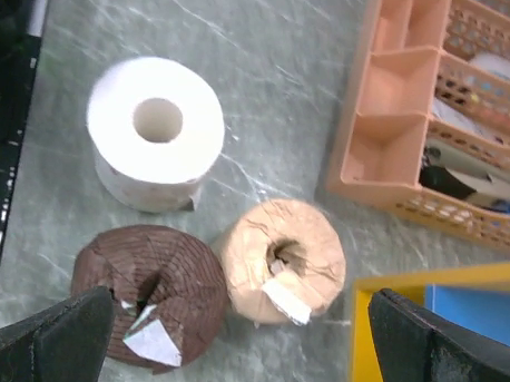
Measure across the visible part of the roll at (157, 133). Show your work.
Actual size ≈ 10.3 cm
Opposite edges: (94, 143), (223, 124)
Size in pixels = sqrt((223 - 94)^2 + (143 - 124)^2) = 130 px
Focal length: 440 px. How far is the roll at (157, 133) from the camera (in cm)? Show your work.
Depth = focal length * actual size / size in pixels = 440 * 10.3 / 130 = 34.9 cm
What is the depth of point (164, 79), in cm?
35.6
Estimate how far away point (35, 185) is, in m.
0.42
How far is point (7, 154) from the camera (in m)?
0.42
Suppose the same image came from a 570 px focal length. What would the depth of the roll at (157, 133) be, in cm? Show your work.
Depth = focal length * actual size / size in pixels = 570 * 10.3 / 130 = 45.2 cm
